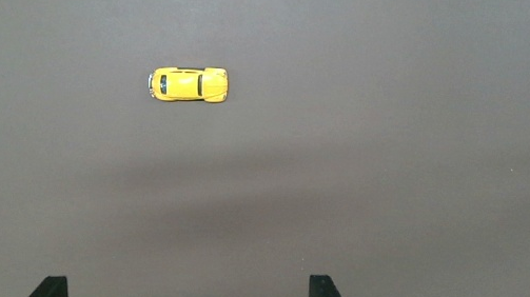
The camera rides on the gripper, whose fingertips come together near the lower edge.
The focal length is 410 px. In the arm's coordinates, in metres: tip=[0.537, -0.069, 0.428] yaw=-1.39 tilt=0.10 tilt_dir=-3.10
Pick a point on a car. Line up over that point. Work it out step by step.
Car: pixel (188, 83)
Spot straight below the gripper: (213, 117)
Offset right in the image ≈ -0.032 m
Offset up in the image ≈ 0.053 m
Image right, in the arm's axes = (cos(yaw), sin(yaw)) = (cos(-1.39), sin(-1.39)) = (0.180, -0.984)
Image up, in the arm's axes = (-sin(yaw), cos(yaw)) = (0.984, 0.180)
Move = offset right · image right + offset up · image up = -0.032 · (0.180, -0.984) + 0.053 · (0.984, 0.180) = (0.046, 0.041) m
Goal = tip + move = (0.537, -0.069) + (0.046, 0.041) = (0.583, -0.028) m
Length of the move = √(0.046² + 0.041²) = 0.062 m
Lined up already (within 0.02 m)? 0.062 ≥ 0.02, so no
